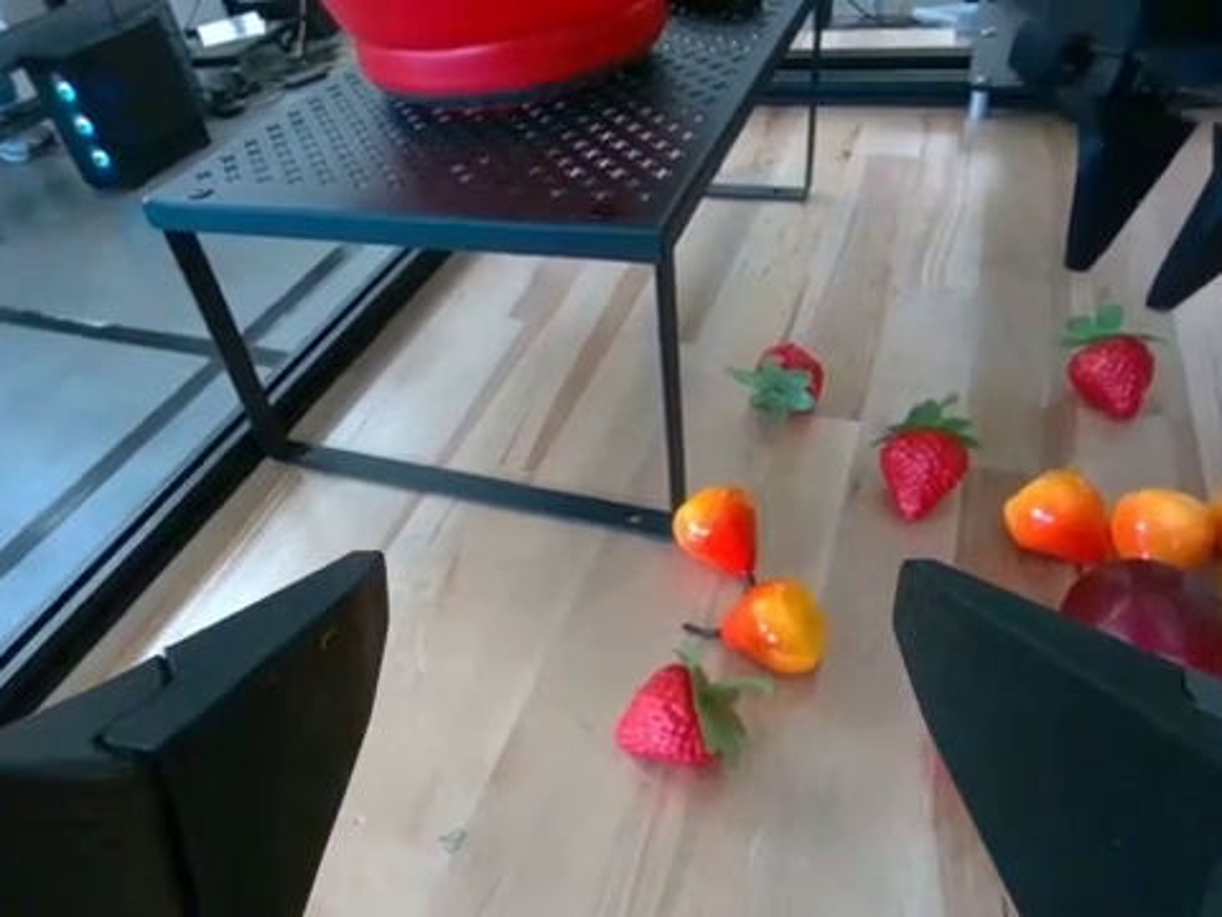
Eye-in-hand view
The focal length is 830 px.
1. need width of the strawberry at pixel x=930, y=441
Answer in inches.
Something like 1.6 in.
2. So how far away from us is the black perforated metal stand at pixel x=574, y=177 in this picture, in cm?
Its depth is about 28.8 cm.
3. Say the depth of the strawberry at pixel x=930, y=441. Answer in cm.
Depth: 32.2 cm.
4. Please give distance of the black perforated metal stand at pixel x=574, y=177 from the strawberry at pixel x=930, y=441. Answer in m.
0.170 m or so.
